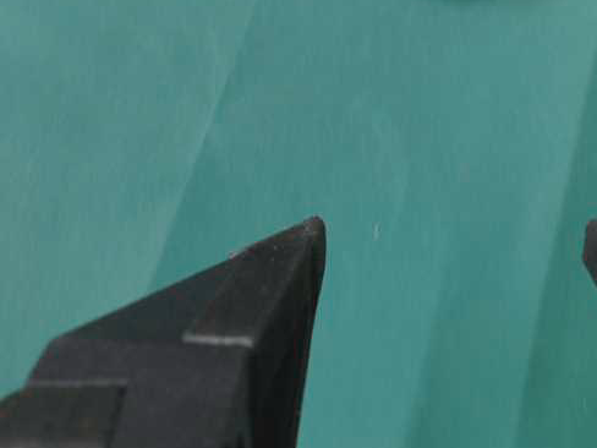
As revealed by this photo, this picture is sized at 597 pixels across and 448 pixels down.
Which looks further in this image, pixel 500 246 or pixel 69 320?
pixel 500 246

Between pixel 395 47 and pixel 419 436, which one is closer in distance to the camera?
pixel 419 436

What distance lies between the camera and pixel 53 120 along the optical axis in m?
0.24

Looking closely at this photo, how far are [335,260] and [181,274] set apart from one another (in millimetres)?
48

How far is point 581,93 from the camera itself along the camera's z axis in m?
0.28

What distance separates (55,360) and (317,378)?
167mm

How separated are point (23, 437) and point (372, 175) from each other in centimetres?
19.9

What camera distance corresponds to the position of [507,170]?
0.891 ft

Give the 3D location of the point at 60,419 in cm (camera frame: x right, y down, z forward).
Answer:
(-2.2, 1.8, 7.3)

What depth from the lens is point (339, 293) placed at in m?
0.25

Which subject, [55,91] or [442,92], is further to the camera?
[442,92]

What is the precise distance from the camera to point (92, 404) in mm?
76

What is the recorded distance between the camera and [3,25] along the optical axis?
24.6 centimetres

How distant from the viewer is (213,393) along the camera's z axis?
7.7 cm

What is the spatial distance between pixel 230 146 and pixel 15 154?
0.06 m

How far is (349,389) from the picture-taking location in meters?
0.24

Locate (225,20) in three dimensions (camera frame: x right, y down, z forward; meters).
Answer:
(-0.024, -0.067, 0.261)

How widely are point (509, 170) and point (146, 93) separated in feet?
0.41

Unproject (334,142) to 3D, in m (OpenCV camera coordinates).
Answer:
(0.012, -0.027, 0.261)

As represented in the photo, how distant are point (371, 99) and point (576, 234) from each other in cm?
8.5

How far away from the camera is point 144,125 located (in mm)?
249
